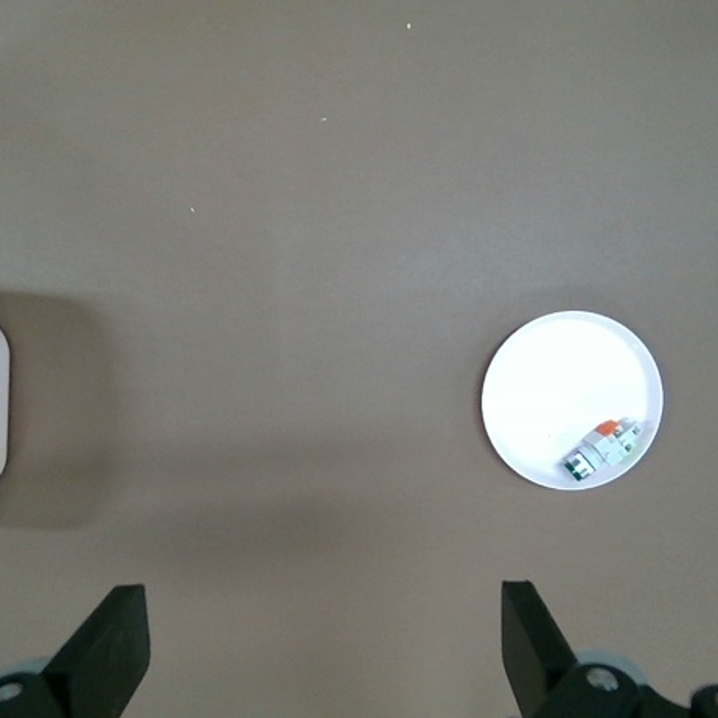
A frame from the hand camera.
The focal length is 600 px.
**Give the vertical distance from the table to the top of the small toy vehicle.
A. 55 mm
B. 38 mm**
B

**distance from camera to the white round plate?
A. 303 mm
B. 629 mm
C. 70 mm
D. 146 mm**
B

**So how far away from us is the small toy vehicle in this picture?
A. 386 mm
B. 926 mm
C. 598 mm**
C

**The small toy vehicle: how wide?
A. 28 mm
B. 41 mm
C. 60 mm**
B

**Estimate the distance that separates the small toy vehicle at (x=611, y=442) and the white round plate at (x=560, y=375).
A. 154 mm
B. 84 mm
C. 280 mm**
B

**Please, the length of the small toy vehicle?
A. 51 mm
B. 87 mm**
B

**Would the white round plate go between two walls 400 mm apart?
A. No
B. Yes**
B

